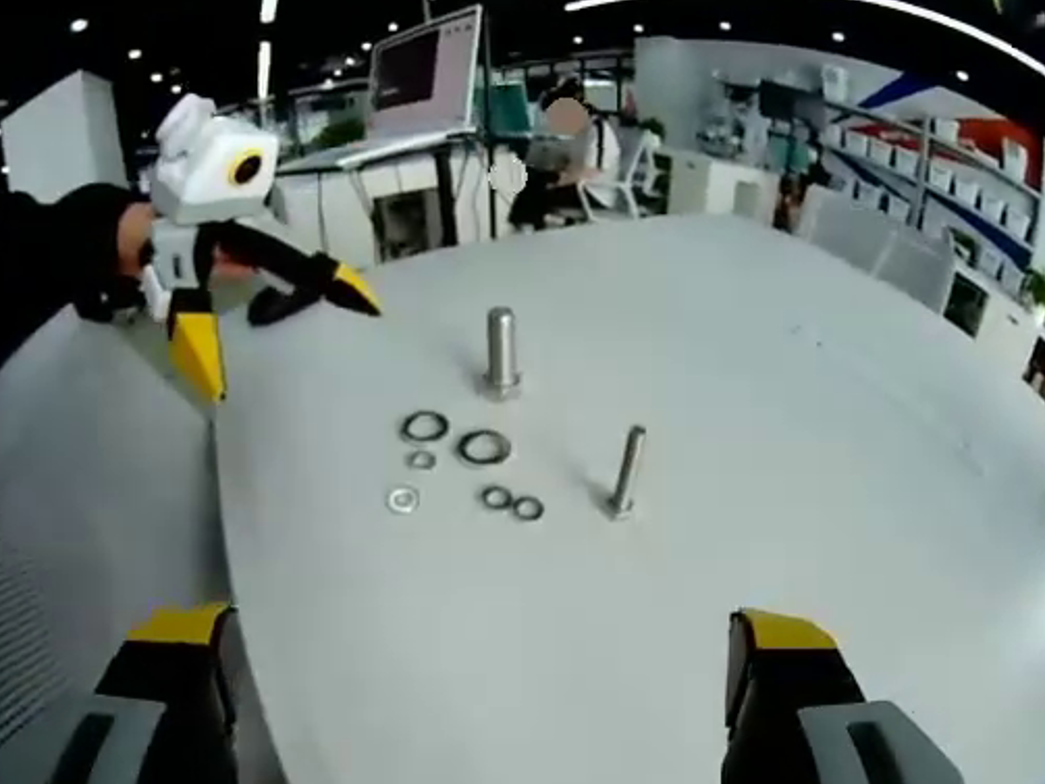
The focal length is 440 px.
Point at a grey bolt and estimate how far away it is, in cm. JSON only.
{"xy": [503, 377], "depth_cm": 32.5}
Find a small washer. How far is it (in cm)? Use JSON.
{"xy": [426, 425], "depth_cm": 31.5}
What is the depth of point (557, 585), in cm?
20.9
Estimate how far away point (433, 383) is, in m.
0.355
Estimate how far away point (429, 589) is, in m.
0.213
